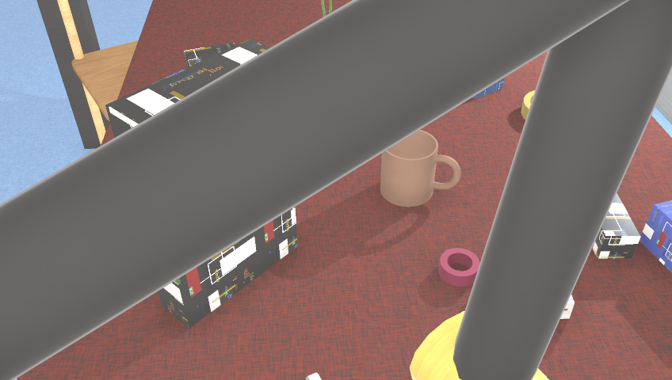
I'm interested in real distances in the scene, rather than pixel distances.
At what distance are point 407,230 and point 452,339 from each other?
321 mm

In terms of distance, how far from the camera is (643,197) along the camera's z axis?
91.7 centimetres

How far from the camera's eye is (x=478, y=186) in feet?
3.085

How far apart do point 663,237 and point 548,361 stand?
0.808ft

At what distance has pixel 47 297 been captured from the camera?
0.256m

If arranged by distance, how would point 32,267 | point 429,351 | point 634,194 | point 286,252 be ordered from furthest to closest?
point 634,194, point 286,252, point 429,351, point 32,267

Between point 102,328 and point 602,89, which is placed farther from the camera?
point 102,328

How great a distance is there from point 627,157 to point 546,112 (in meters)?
0.059

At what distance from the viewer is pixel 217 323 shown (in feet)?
2.439

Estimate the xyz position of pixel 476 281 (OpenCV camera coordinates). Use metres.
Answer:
(0.112, 0.073, 0.498)

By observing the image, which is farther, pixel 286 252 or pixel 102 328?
pixel 286 252

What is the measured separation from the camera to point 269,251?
0.796 metres

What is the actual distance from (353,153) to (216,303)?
519 mm

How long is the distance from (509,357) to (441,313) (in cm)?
26.3

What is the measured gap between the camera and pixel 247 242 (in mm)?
753

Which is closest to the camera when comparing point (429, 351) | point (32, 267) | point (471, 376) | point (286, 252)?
point (32, 267)

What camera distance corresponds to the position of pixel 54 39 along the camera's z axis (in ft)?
6.788

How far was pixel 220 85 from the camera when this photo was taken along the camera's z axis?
279mm

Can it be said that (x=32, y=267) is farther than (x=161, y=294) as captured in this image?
No

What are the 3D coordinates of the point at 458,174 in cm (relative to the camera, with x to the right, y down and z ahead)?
(17.3, -2.2, 88.1)

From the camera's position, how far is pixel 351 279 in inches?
31.32

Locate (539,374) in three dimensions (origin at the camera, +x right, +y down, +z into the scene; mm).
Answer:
(173, 157, 531)

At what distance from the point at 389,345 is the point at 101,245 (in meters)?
0.510
